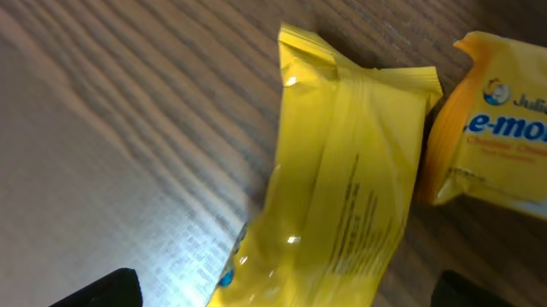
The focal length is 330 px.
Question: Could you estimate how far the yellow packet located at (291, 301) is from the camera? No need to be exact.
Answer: Looks like 12 cm.

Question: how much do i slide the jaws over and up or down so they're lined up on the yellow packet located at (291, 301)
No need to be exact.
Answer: 0 cm right and 2 cm down to line up with the yellow packet located at (291, 301).

